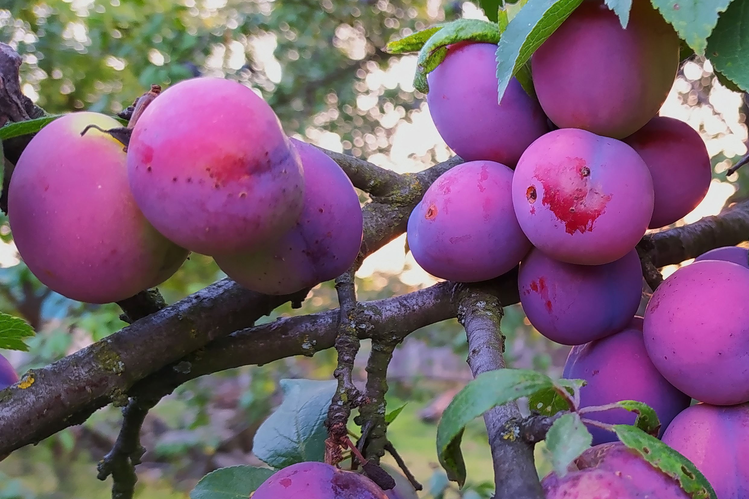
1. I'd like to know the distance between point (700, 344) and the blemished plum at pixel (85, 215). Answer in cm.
approx 15.6 centimetres
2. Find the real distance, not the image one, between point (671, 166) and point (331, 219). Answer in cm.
Looks like 9.6 centimetres.
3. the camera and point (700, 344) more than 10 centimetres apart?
Yes
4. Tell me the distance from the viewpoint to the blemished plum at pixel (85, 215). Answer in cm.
Around 19.7 centimetres.
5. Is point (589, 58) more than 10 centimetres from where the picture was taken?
Yes
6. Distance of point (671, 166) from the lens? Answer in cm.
That's 23.8 centimetres.
